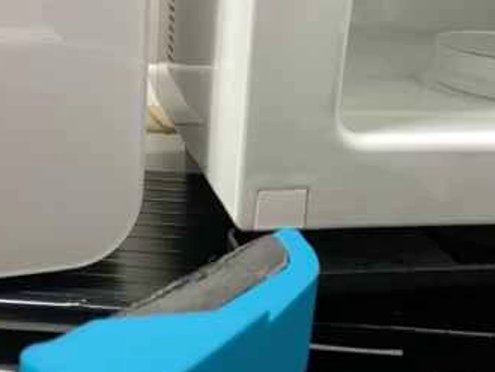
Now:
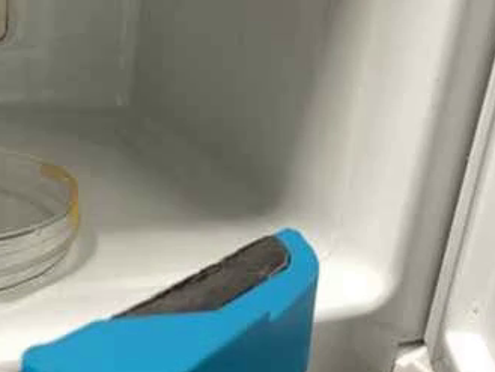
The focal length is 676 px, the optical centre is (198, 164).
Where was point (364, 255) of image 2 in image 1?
out of view
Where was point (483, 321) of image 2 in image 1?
out of view
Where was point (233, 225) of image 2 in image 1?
out of view
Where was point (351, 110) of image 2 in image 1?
out of view
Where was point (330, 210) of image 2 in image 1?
out of view
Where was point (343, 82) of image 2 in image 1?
out of view
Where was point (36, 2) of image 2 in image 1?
out of view
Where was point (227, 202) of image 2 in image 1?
out of view
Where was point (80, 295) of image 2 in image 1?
out of view
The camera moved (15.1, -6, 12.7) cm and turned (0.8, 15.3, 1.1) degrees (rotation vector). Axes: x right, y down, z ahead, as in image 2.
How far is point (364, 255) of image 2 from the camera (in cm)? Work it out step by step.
Match in image 1: out of view, so can't triangulate
Estimated depth ~ 25.0 cm
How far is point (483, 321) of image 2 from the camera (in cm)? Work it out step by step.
Match in image 1: out of view, so can't triangulate
Estimated depth ~ 22.2 cm
